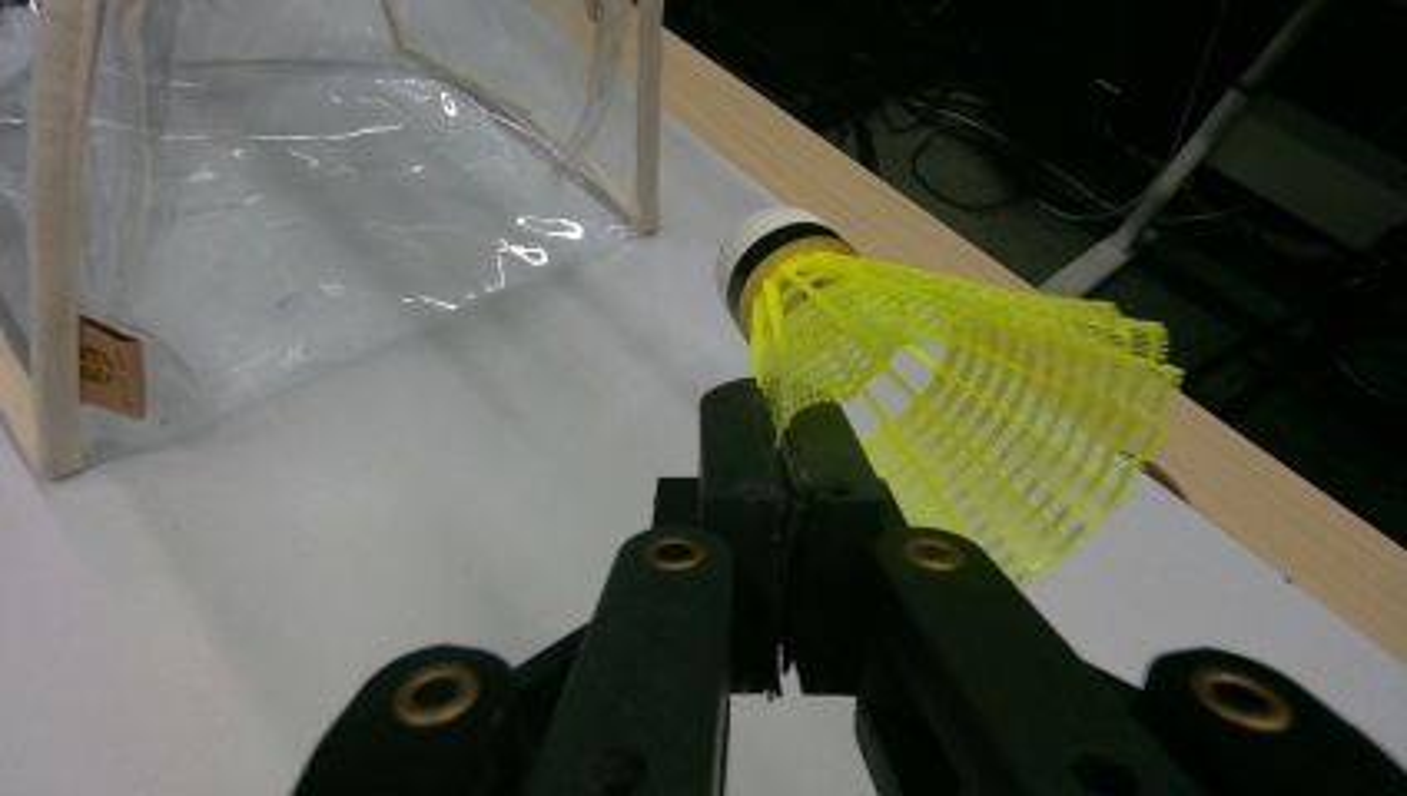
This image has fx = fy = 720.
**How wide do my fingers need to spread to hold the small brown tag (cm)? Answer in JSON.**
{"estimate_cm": 1.8}

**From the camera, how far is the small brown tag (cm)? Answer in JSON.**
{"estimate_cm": 21.0}

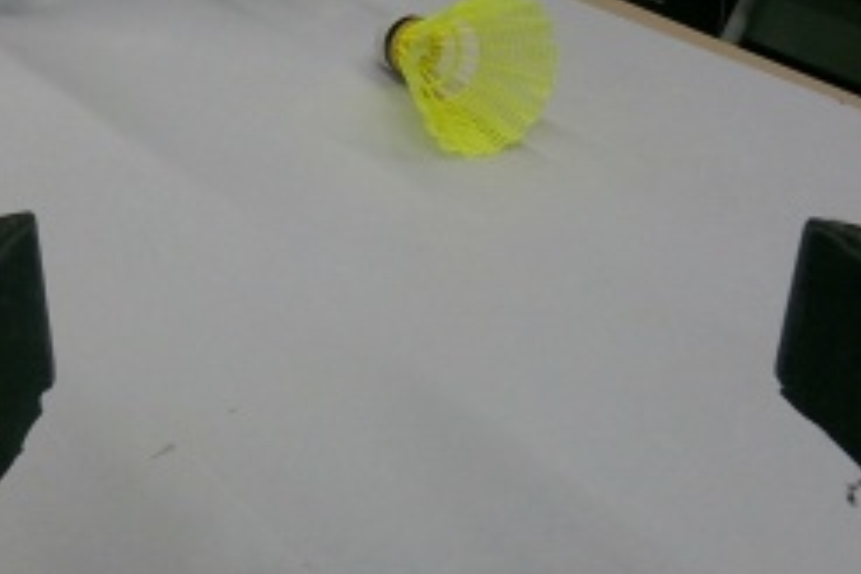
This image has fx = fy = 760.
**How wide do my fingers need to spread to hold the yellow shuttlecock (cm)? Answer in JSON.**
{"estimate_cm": 5.8}

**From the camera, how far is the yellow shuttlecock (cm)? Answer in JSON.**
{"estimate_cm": 31.1}

